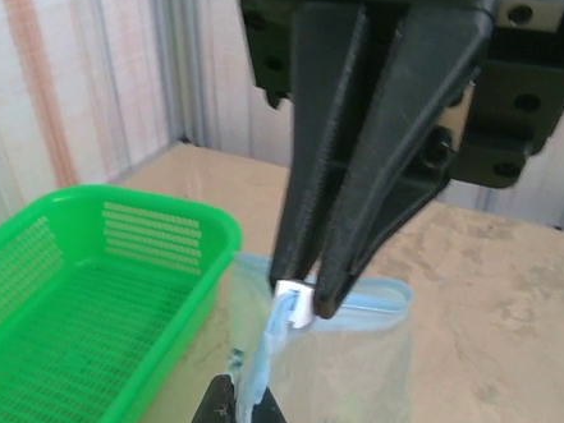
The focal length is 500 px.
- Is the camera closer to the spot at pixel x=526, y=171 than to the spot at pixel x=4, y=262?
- No
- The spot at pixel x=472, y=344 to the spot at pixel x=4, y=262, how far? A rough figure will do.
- It comes to 504 mm.
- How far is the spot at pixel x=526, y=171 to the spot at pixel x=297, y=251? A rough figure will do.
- 726 mm
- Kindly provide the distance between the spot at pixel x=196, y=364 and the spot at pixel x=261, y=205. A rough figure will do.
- Best guess: 309 mm.
